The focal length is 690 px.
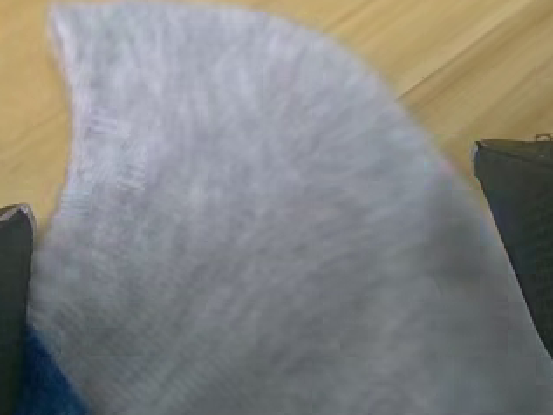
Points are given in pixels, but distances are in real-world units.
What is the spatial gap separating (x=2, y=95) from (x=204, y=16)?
0.046 meters

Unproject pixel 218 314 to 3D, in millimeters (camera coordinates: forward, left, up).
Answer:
(113, 9, -17)

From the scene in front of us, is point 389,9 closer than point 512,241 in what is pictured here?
No

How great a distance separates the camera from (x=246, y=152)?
130 mm

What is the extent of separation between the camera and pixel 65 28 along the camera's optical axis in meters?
0.140

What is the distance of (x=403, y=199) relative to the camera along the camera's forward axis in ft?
0.415

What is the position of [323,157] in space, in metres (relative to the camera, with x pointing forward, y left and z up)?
(0.131, -0.009, 0.010)

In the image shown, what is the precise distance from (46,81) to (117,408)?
7.1 cm

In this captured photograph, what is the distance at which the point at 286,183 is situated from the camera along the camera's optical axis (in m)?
0.127

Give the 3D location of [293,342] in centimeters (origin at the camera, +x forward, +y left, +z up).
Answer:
(11.2, -0.3, -2.1)

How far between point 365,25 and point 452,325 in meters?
0.073

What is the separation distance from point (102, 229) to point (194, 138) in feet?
0.085

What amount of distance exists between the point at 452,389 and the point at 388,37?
0.262 feet

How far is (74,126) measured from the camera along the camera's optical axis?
5.04 inches

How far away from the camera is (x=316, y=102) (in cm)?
13.9

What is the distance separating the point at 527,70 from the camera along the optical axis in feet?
0.516

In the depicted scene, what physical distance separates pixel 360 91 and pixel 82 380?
0.079 m

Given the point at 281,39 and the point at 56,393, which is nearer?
the point at 56,393

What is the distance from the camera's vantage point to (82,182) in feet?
0.398

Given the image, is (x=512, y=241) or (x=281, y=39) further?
(x=281, y=39)

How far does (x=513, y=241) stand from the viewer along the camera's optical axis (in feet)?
0.338
